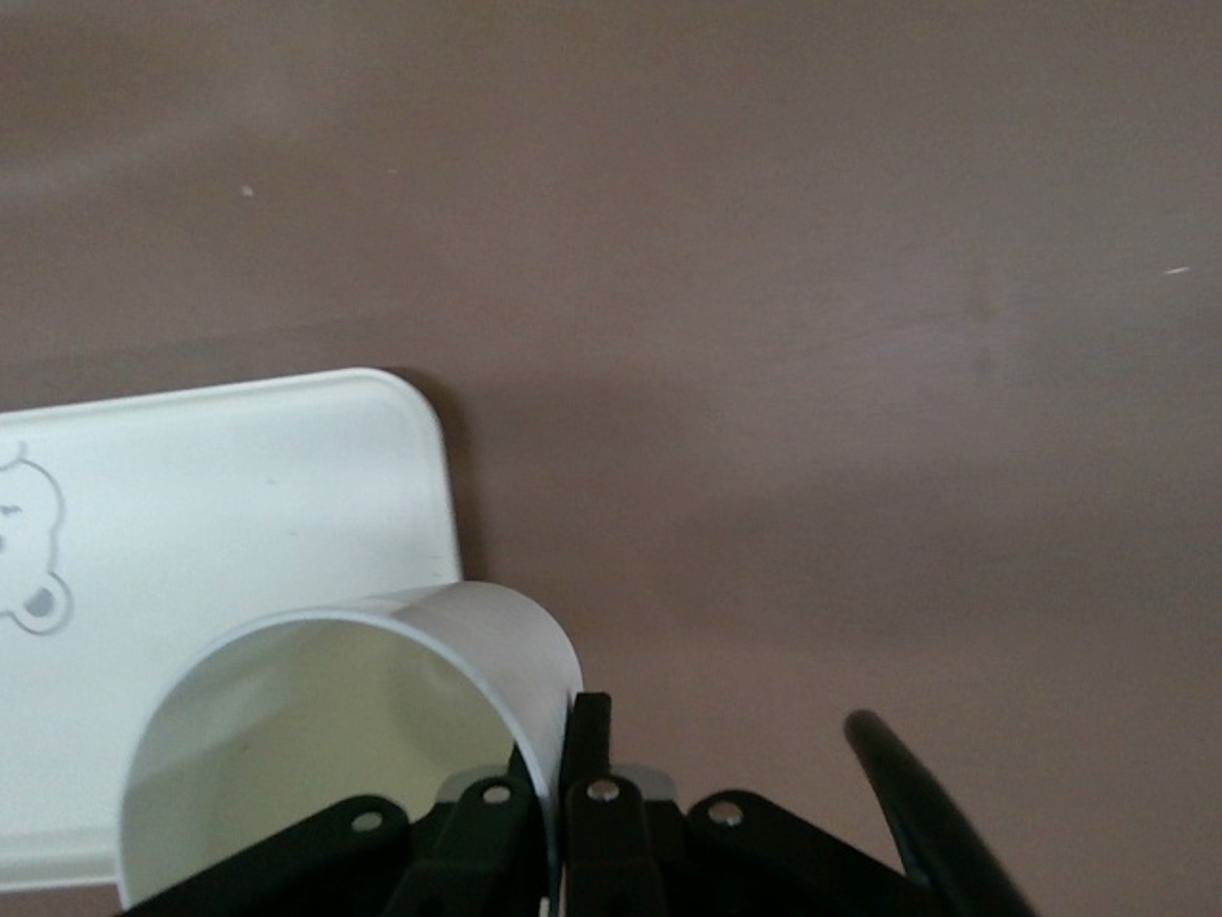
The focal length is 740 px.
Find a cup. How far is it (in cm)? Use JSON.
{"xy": [384, 696], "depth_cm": 19.3}
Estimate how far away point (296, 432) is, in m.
0.322
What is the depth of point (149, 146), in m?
0.317
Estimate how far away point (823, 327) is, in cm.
30.3
